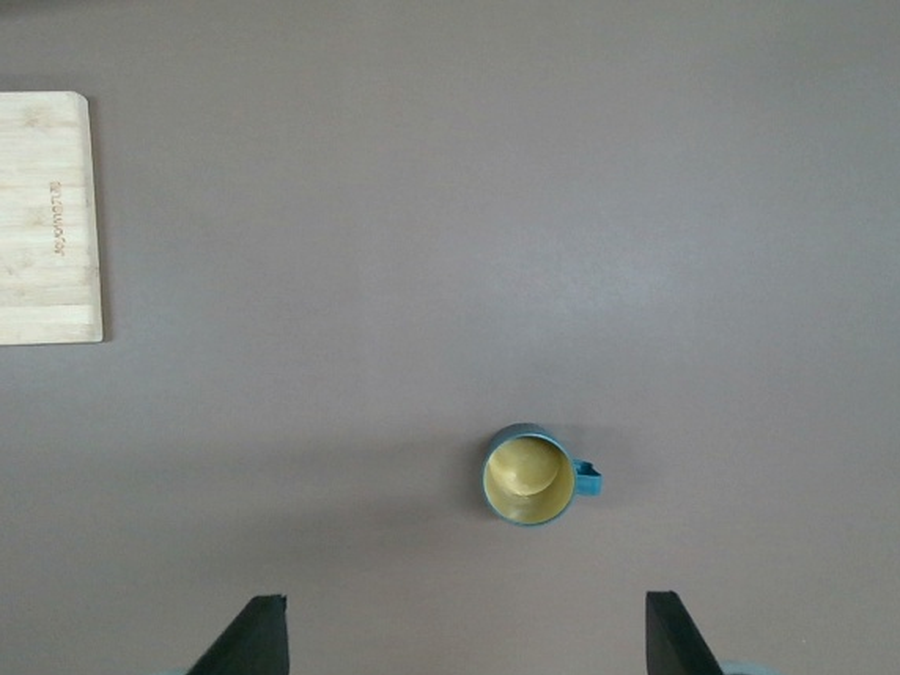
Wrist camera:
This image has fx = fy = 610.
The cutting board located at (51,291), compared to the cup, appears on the left side in the image.
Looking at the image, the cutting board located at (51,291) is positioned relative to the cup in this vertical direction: up.
